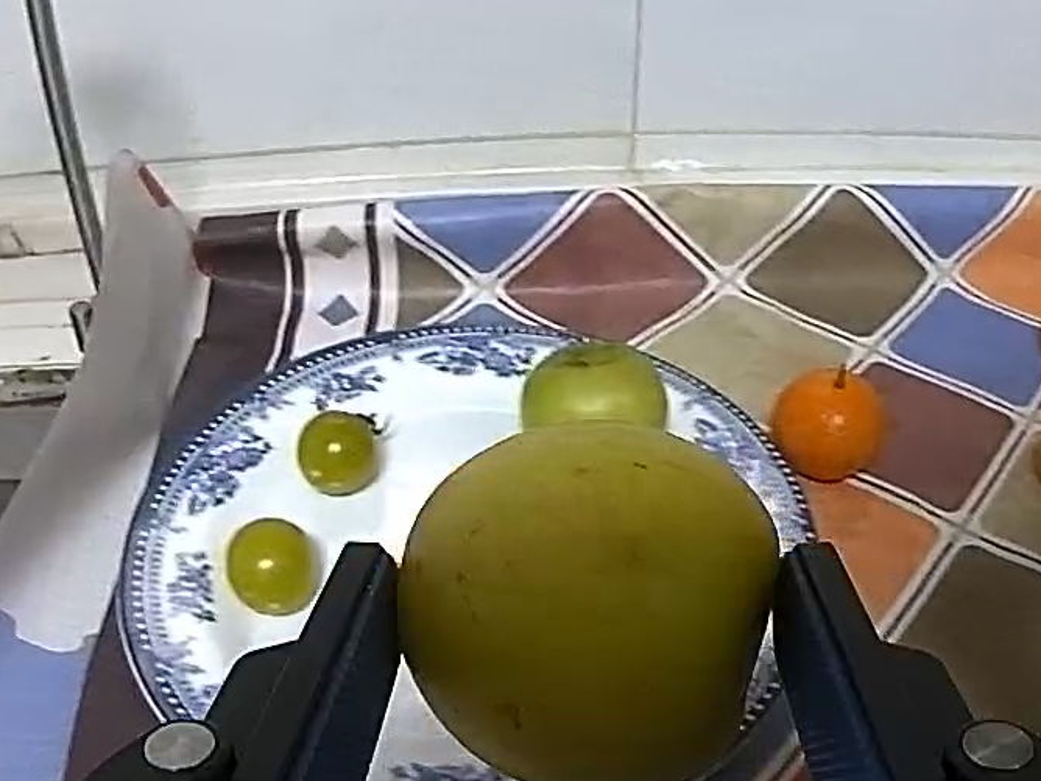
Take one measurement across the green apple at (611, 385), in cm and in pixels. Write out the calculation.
Real size ~ 4.5 cm
Edge pixels: (524, 385), (663, 385)
Size in pixels = 663 - 524 = 139 px
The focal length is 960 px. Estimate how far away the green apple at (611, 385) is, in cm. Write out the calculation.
Depth = focal length * real size / size in pixels = 960 * 4.5 / 139 = 31.1 cm
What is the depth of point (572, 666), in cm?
10.1
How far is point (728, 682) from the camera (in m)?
0.107
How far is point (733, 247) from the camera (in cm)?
43.4
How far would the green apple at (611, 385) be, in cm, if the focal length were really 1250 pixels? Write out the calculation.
Depth = focal length * real size / size in pixels = 1250 * 4.5 / 139 = 40.5 cm
